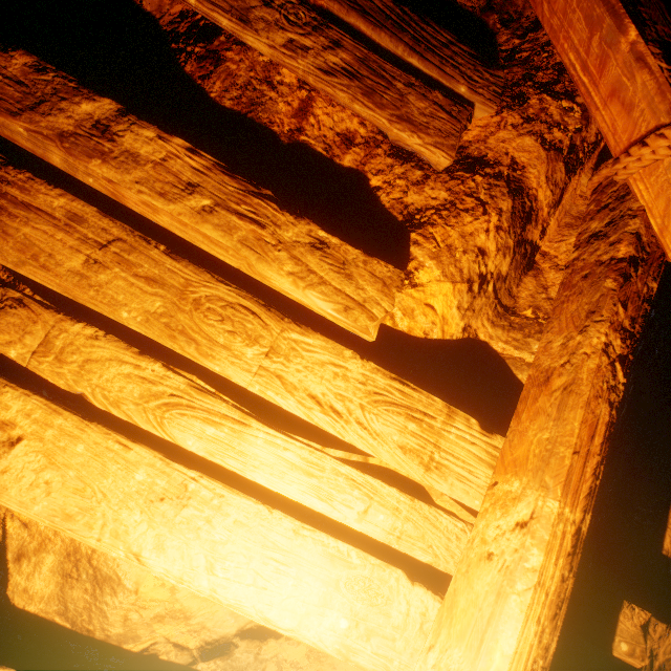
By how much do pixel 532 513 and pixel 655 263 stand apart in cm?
79

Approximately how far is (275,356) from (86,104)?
90 cm

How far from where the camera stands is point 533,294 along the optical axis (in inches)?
53.9

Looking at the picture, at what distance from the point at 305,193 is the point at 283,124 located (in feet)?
0.86

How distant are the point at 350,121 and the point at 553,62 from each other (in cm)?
75

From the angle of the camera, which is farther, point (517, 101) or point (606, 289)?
point (517, 101)

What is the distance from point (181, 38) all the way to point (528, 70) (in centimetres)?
131

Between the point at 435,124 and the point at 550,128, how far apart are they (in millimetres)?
410

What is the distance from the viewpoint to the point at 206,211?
3.19ft

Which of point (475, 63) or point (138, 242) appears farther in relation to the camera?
point (475, 63)

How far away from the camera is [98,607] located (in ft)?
3.78

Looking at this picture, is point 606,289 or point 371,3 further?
point 371,3

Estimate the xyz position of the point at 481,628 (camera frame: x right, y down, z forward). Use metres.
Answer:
(0.31, 0.63, 0.72)

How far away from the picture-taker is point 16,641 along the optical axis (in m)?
1.11

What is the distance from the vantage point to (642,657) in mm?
1031

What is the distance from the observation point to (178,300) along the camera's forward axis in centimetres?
93

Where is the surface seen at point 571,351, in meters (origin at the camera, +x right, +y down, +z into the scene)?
(0.63, 0.04, 0.89)

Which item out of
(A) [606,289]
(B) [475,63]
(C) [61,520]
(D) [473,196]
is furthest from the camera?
(B) [475,63]

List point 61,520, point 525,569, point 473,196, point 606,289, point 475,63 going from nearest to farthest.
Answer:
point 525,569 → point 61,520 → point 606,289 → point 473,196 → point 475,63

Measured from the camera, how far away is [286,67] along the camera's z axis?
1.16m

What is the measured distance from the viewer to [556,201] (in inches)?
50.3

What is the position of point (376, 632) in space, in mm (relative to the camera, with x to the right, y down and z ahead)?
(109, 784, 885)

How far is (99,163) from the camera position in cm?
93
